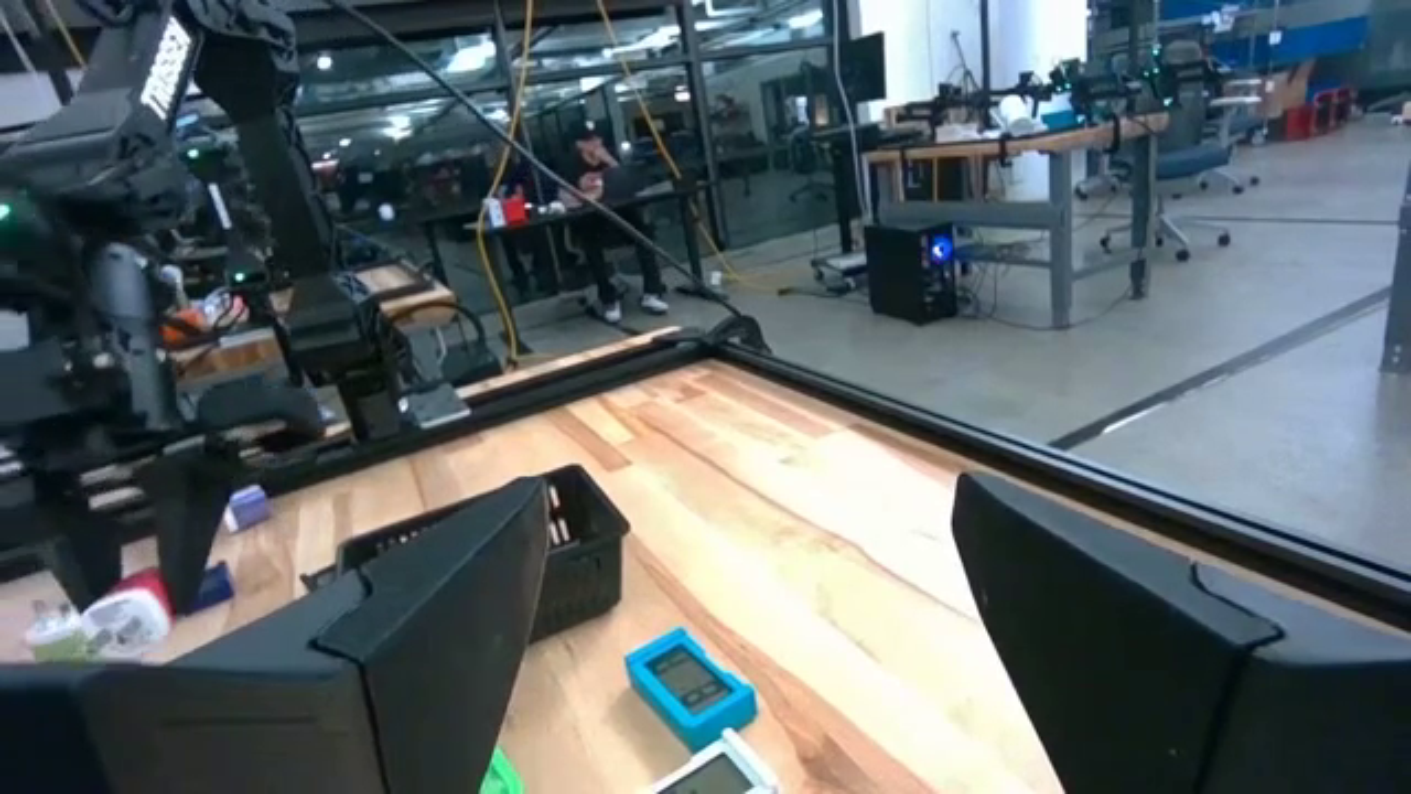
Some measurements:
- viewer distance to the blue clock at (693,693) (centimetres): 33
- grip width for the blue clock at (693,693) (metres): 0.04
